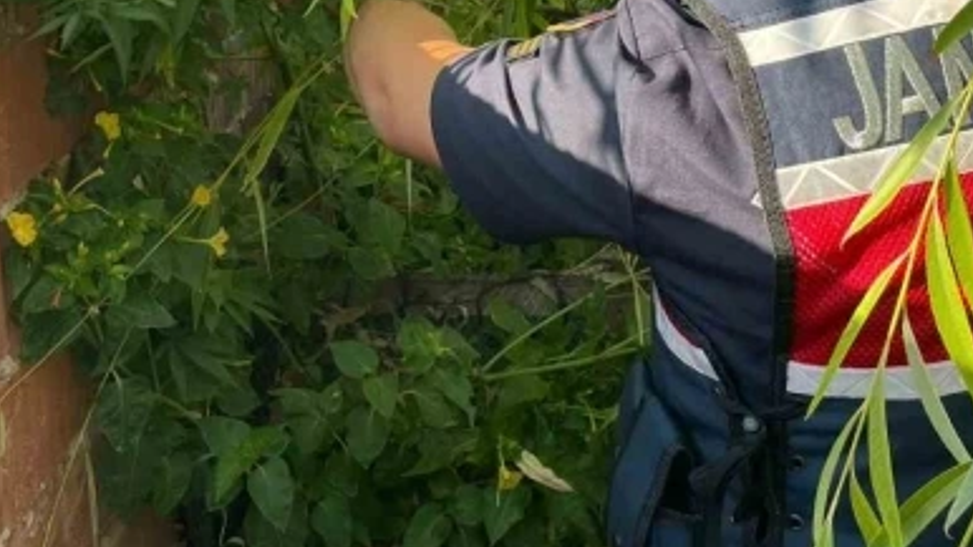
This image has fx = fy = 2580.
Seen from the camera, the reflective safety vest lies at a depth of 1.64 metres.
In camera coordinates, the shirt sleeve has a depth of 1.75 metres.
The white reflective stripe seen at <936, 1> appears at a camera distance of 1.64 metres.
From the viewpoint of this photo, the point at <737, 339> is 1.74 metres away.
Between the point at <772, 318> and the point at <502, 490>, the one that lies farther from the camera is the point at <502, 490>.
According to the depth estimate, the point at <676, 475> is 1.85 metres from the camera.
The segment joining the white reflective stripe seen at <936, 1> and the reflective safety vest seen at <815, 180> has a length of 0.14 metres.
